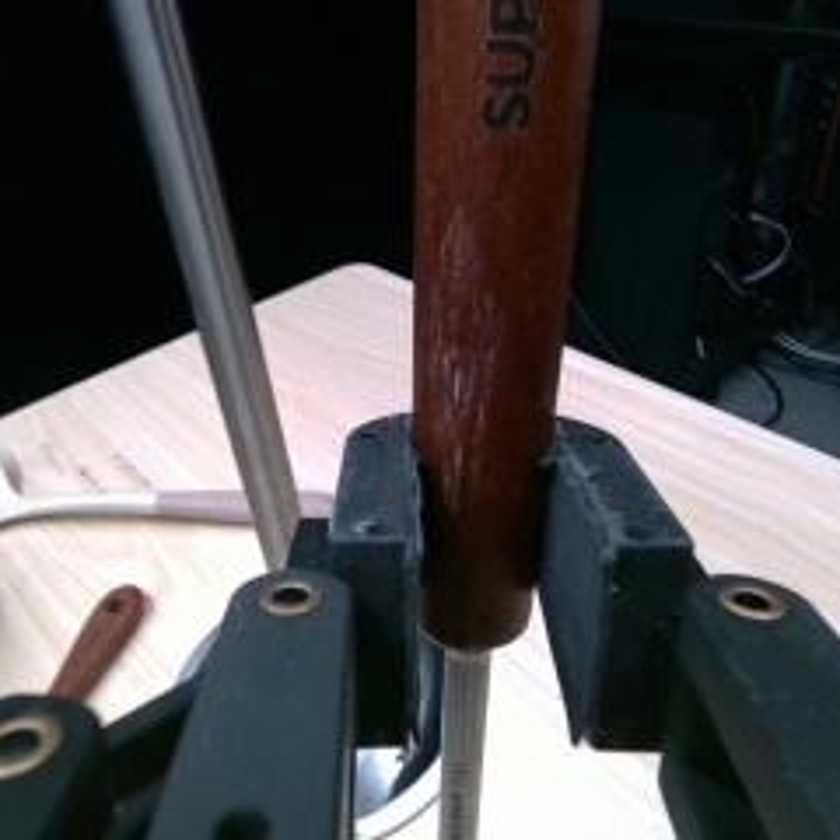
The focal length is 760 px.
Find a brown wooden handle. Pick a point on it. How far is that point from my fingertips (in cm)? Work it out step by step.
Where the fingertips would meet: pixel (461, 464), depth ≈ 11.2 cm
Brown wooden handle: pixel (509, 50), depth ≈ 7.0 cm
Forward = object depth − fingertip depth = 7.0 − 11.2 = -4.2 cm
Right of the fingertips ≈ 0.1 cm
Down from the fingertips ≈ -4.1 cm
Total distance = √(forward² + right² + down²) = √((-4.2)² + 0.1² + (-4.1)²) = 5.9 cm
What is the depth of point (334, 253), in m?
1.465
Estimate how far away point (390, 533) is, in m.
0.075
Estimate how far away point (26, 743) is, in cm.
5.6
